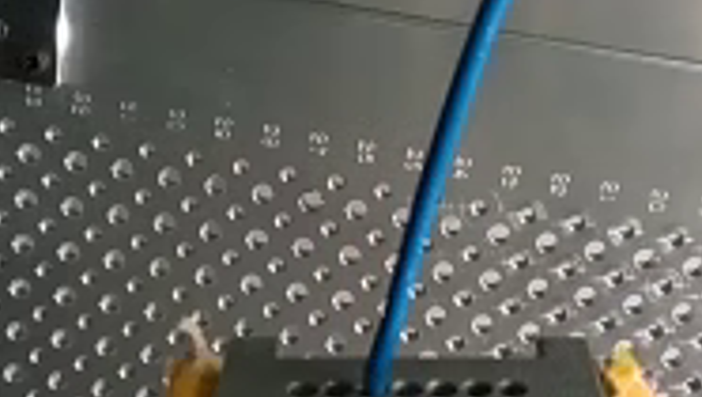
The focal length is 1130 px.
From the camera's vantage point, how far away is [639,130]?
17.62 inches

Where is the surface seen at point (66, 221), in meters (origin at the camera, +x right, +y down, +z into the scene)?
(-0.121, 0.010, 0.488)

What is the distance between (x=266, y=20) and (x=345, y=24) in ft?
0.105

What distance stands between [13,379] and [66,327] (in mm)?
37

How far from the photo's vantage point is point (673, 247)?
457 millimetres

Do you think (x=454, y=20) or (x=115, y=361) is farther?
(x=115, y=361)

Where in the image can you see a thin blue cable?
[443, 134]

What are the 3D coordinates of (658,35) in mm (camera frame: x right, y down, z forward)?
(119, -63, 438)

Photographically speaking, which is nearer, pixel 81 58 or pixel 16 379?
pixel 81 58

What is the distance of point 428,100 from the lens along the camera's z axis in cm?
45.6

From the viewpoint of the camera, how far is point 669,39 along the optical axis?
0.438 m

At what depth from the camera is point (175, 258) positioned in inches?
19.09

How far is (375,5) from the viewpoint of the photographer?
45.0 cm

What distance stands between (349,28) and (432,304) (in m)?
0.119

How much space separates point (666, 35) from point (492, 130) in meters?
0.076

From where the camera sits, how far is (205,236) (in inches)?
18.94

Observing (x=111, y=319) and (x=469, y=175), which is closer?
(x=469, y=175)

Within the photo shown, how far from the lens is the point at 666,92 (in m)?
0.443
